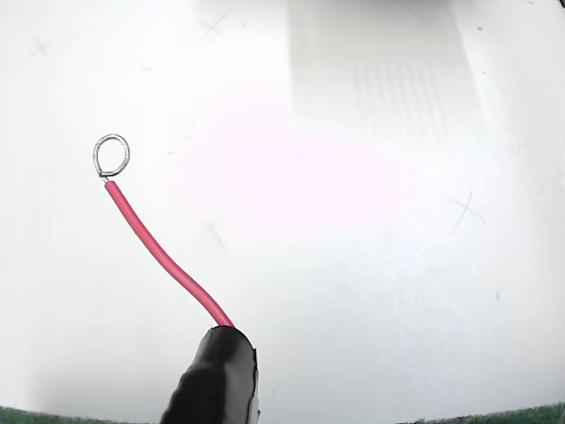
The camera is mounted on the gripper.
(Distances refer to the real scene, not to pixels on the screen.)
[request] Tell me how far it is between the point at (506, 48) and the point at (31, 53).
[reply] 272 mm.
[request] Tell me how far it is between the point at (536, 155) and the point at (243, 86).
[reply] 146 mm.
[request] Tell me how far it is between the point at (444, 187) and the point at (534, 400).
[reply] 103 mm.
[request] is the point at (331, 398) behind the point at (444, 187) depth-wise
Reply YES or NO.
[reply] NO.
